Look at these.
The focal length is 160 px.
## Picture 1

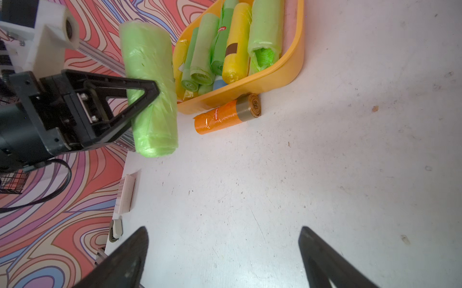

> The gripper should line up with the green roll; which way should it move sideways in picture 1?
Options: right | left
left
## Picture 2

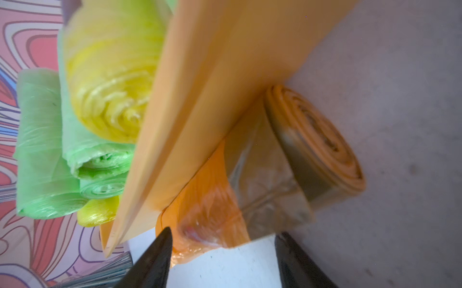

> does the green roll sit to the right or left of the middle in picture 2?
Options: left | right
left
